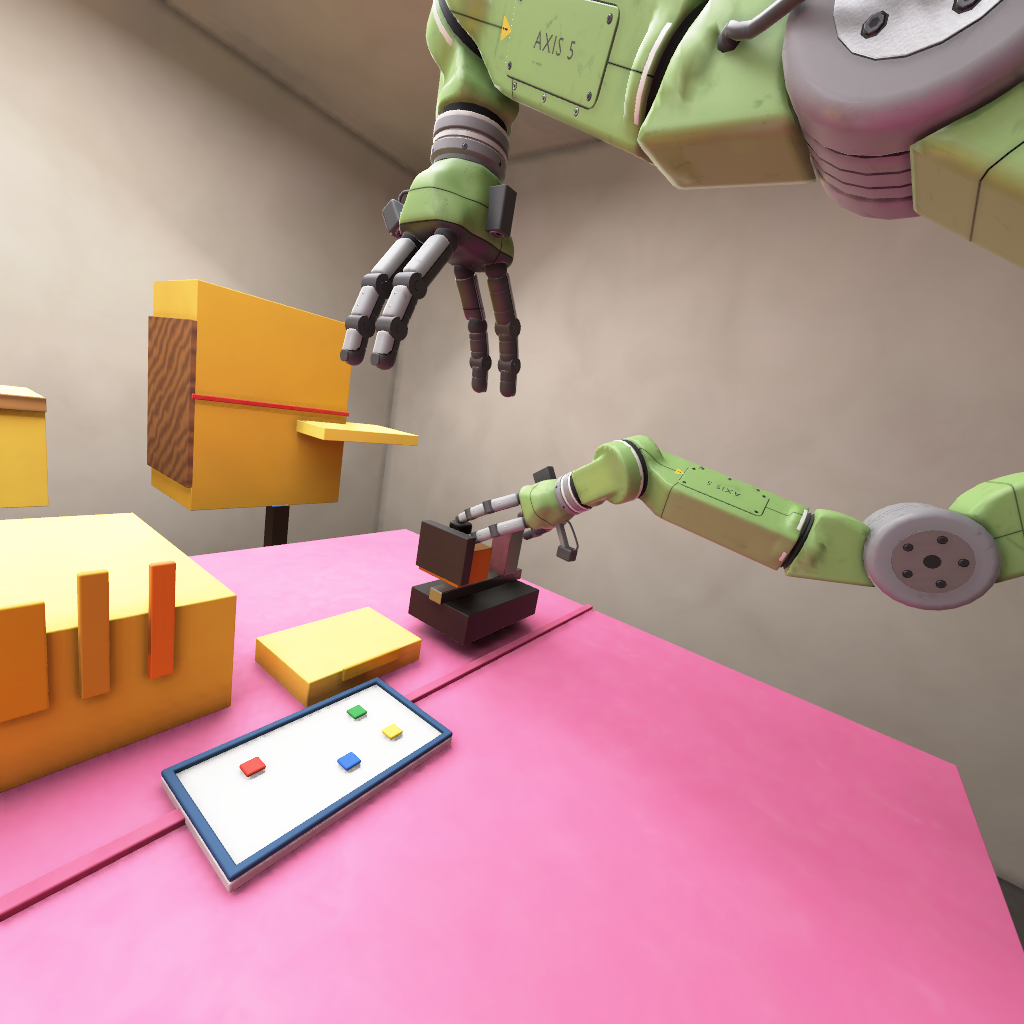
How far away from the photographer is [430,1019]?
11.71 inches

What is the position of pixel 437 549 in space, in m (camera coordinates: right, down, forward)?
(-0.115, 0.058, 0.711)

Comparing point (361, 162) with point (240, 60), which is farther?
point (361, 162)

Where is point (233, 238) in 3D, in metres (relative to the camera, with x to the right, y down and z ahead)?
(-1.235, -1.213, 2.053)

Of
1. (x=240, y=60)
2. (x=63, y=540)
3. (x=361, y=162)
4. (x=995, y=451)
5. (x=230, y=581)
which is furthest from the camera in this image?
(x=361, y=162)

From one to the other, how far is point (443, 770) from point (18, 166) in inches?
92.24

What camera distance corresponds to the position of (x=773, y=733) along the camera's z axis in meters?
0.674

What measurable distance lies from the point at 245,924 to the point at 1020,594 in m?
2.001

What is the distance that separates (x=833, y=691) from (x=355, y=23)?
291.8cm

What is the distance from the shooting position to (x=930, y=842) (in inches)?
20.53

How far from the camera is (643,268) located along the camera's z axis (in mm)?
1968

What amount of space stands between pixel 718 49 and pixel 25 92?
2.399 metres

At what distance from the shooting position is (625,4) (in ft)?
0.787

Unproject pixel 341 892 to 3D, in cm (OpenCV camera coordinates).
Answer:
(-13.3, 29.7, 36.2)

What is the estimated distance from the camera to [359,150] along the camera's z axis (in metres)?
2.384

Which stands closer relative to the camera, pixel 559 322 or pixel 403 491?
pixel 559 322

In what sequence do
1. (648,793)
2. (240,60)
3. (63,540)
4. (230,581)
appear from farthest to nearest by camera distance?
(240,60), (230,581), (63,540), (648,793)

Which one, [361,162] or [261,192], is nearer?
[261,192]

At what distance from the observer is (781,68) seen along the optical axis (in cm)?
19.8

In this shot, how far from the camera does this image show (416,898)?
1.205ft

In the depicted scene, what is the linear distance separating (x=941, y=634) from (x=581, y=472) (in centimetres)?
162.1

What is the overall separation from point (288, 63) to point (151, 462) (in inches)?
71.53

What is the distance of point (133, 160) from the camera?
1737 millimetres
